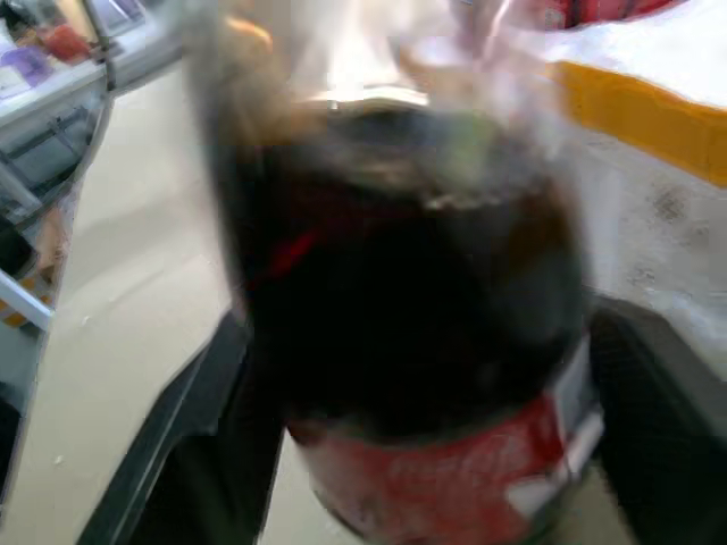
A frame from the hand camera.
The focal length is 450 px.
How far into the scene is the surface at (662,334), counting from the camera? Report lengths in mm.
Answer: 65 mm
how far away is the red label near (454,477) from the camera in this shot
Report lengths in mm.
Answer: 60 mm
